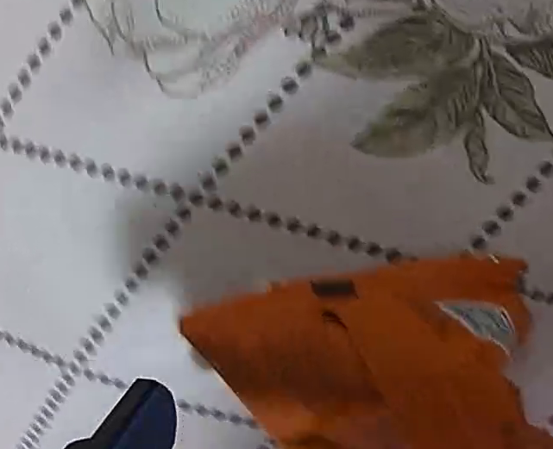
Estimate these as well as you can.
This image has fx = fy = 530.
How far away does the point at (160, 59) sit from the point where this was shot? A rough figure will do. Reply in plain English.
The picture puts the point at (160, 59) at a depth of 4 in.
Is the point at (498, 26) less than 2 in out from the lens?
No.
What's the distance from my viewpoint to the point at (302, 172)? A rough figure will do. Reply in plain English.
Looking through the camera, the point at (302, 172) is about 4 in away.
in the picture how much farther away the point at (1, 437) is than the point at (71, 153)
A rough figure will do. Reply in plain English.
The additional distance from the camera to the point at (1, 437), beyond the point at (71, 153), is 1 in.
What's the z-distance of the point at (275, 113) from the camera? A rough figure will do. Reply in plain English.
Seen from the camera, the point at (275, 113) lies at a depth of 4 in.
